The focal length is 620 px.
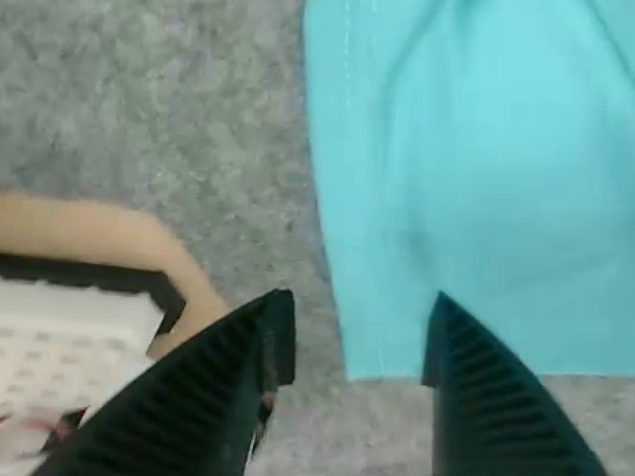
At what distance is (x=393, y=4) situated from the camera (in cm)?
13.2

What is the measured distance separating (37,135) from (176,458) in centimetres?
10.7

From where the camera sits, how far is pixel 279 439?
21.4 cm

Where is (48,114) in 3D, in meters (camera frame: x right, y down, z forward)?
(-0.068, -0.031, 0.158)

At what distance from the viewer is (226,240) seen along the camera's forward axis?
0.565 feet

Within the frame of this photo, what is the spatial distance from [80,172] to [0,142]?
21 mm

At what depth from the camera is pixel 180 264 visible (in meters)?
0.180

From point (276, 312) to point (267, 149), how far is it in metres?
0.048

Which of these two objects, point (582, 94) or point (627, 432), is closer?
point (582, 94)

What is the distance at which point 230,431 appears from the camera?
0.096 meters

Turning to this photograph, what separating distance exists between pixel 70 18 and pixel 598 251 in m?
0.141

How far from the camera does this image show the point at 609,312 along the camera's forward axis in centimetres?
16.8

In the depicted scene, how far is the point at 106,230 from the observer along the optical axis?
0.581 feet

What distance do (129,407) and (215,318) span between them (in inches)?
3.73

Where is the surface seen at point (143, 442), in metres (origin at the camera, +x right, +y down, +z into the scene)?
(-0.024, 0.029, 0.089)

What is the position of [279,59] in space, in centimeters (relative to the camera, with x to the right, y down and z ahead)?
(-0.9, -4.1, 14.2)

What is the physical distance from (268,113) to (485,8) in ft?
0.181

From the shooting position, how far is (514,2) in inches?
5.04

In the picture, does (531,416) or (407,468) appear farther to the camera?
(407,468)

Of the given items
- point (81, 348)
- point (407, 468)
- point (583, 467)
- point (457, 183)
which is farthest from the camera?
point (407, 468)

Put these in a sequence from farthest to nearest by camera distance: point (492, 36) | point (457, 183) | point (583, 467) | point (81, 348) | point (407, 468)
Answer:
point (407, 468) → point (81, 348) → point (457, 183) → point (492, 36) → point (583, 467)

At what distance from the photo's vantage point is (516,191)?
0.499 ft
